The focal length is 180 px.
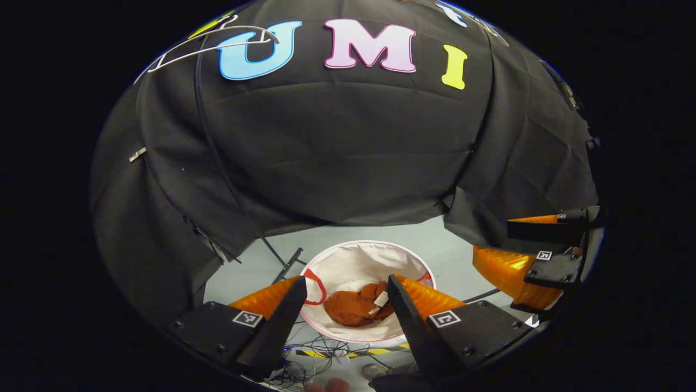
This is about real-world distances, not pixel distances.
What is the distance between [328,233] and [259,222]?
438 millimetres

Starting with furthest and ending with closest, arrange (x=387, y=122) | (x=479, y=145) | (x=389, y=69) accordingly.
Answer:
(x=479, y=145)
(x=387, y=122)
(x=389, y=69)

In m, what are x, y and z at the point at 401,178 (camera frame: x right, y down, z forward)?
(0.269, -0.113, 0.841)

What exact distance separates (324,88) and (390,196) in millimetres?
683

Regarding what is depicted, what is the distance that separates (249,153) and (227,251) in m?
0.79

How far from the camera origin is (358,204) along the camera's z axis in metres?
0.92

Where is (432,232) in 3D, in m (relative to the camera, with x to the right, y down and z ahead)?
(0.573, 0.264, 1.069)

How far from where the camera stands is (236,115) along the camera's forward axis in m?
0.47

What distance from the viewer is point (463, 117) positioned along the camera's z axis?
0.62m

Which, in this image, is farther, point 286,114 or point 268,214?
point 268,214

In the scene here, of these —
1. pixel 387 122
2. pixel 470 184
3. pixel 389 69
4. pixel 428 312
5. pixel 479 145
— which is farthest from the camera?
pixel 470 184

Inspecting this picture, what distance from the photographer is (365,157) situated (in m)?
0.72

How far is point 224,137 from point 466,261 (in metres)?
1.54

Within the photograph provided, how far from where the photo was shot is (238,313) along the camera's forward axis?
0.07 meters

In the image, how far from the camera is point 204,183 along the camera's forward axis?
0.63 meters

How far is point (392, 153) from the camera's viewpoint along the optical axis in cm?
72.6

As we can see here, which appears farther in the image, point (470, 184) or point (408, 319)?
point (470, 184)

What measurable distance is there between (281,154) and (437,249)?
3.564ft

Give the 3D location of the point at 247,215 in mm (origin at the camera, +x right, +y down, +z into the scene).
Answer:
(-382, 74, 581)

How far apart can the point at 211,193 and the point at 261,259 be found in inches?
23.07

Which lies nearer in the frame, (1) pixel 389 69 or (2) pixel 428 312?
(2) pixel 428 312

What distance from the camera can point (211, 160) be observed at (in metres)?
0.57

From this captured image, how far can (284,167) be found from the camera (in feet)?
2.23
